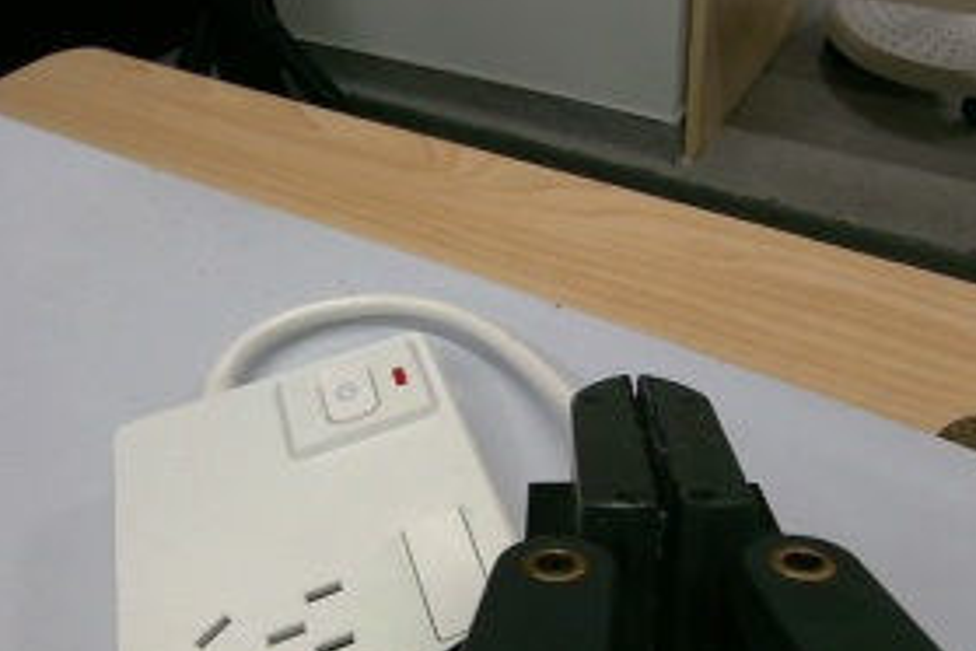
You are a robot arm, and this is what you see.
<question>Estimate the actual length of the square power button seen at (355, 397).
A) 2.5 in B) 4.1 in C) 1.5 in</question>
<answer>C</answer>
